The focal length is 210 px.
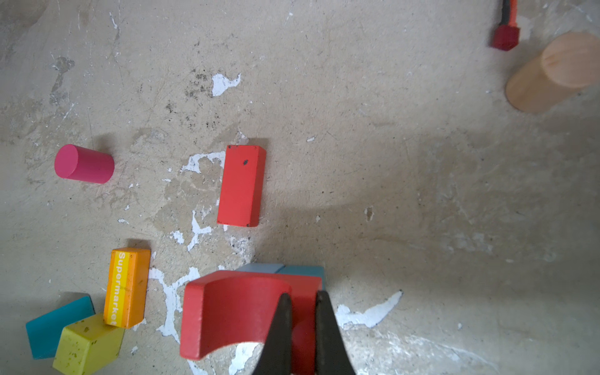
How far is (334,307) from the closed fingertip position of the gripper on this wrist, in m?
0.070

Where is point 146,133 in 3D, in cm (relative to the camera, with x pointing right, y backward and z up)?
(-15.3, -21.1, 5.0)

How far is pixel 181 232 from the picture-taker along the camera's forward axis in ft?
0.616

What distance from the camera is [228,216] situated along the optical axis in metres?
0.163

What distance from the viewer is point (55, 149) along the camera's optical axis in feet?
0.781

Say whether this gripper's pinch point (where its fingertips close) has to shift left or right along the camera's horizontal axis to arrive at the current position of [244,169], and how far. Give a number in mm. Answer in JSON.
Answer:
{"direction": "left", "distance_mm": 42}

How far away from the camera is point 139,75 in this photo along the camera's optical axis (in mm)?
223

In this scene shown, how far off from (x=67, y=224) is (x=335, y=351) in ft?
0.979

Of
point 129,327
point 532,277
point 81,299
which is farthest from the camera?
point 81,299

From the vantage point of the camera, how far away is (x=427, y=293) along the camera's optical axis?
140mm

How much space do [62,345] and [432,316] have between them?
27.8cm

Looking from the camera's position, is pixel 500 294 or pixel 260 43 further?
pixel 260 43

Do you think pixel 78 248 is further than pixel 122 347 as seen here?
Yes

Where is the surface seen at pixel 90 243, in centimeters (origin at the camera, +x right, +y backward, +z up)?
(-20.9, -21.0, -5.4)

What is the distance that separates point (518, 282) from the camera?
5.11 inches

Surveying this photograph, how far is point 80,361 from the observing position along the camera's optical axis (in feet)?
0.526

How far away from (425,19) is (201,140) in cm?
20.6

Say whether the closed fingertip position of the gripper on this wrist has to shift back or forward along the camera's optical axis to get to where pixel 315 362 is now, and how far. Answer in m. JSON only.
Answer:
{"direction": "back", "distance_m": 0.023}

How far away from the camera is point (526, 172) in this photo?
136mm

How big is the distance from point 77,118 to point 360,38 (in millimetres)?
307

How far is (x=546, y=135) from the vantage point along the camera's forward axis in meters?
0.136

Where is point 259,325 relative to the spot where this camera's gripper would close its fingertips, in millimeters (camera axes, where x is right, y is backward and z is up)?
(-19, -12, -15)

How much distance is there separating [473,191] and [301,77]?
15.1cm

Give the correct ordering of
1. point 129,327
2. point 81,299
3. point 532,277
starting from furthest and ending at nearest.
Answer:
1. point 81,299
2. point 129,327
3. point 532,277

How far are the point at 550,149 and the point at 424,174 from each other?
2.93 inches

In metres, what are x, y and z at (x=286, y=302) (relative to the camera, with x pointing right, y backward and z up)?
(-0.005, -0.085, -0.044)

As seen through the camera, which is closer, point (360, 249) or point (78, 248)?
point (360, 249)
